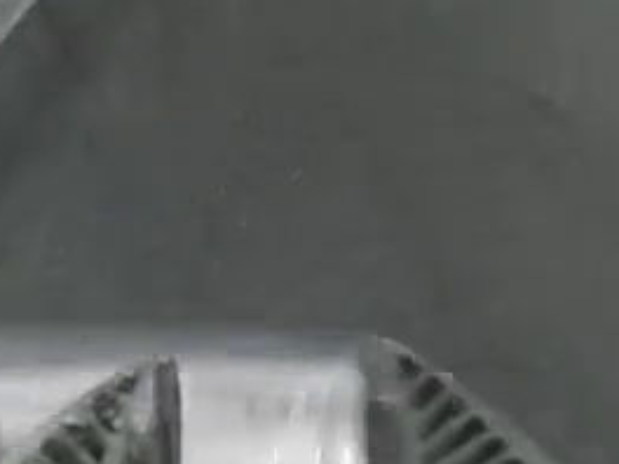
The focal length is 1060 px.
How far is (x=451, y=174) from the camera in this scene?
0.27 meters

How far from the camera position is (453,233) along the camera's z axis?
261mm

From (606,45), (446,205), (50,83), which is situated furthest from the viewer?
(606,45)

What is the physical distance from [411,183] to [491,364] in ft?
0.16

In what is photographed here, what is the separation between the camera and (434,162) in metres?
0.27

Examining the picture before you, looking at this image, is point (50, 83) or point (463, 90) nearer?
point (50, 83)

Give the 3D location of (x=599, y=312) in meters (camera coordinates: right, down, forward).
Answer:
(0.074, 0.021, 0.273)

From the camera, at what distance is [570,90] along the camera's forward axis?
0.30 metres

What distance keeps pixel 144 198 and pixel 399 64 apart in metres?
0.08

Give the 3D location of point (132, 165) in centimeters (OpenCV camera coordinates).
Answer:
(-3.8, -1.4, 22.8)

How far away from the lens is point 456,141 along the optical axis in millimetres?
271

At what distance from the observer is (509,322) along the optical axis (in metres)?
0.26

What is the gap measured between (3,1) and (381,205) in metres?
0.10

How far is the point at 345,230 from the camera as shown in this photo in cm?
24.7

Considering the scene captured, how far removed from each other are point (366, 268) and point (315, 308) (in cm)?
1.8

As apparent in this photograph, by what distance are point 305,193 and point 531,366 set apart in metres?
0.07

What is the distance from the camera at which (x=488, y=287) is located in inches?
10.23

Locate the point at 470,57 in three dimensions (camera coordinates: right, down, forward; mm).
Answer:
(43, -46, 283)

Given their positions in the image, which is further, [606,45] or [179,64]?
[606,45]

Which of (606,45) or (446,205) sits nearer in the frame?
(446,205)

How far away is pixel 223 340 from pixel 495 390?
69 millimetres

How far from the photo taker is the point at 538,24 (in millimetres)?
300

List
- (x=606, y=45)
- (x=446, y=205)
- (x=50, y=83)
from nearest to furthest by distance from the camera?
(x=50, y=83) → (x=446, y=205) → (x=606, y=45)
